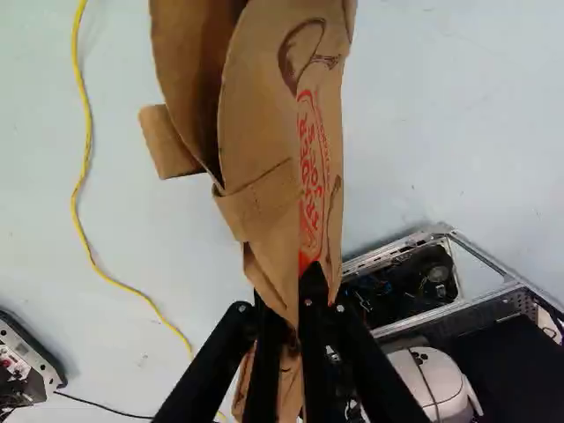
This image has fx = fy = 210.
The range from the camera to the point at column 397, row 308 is 0.572 meters.
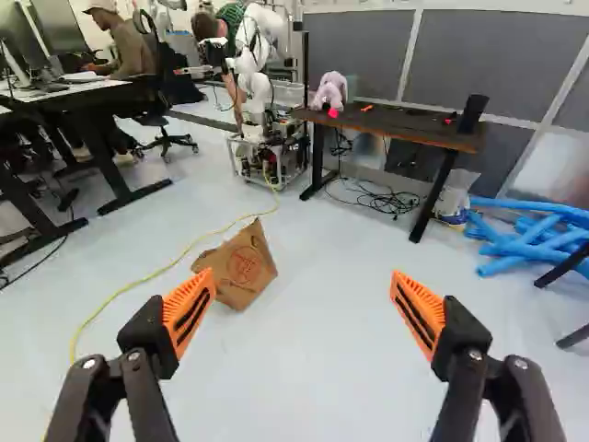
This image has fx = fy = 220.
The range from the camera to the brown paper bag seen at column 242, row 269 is 1.043 meters.
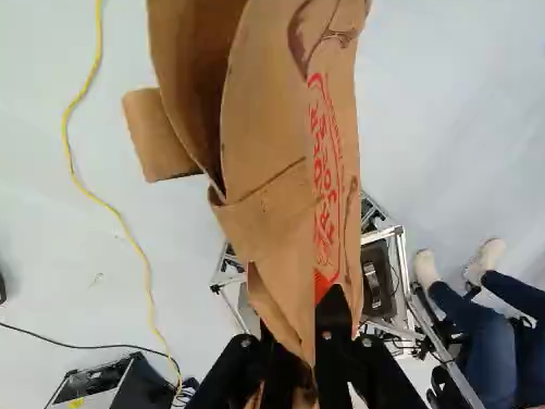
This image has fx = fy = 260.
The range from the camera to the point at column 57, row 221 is 1.225 meters.
